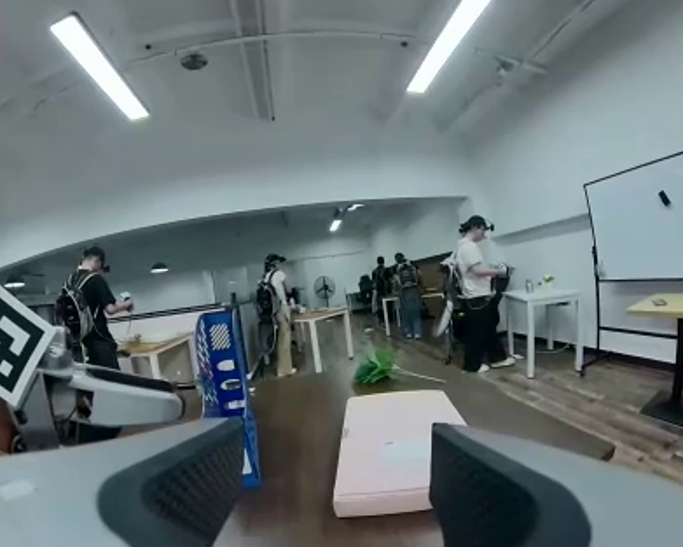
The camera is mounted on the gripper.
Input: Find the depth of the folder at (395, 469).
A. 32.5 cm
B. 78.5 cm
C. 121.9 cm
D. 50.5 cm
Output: A. 32.5 cm
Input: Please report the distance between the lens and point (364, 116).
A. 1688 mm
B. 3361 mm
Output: B. 3361 mm
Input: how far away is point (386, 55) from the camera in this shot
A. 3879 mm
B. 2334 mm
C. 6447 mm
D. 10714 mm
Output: B. 2334 mm
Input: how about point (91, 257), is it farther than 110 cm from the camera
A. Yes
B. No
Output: A. Yes
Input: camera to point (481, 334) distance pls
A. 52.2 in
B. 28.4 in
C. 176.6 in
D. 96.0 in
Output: D. 96.0 in
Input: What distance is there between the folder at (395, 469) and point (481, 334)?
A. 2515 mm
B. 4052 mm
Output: A. 2515 mm
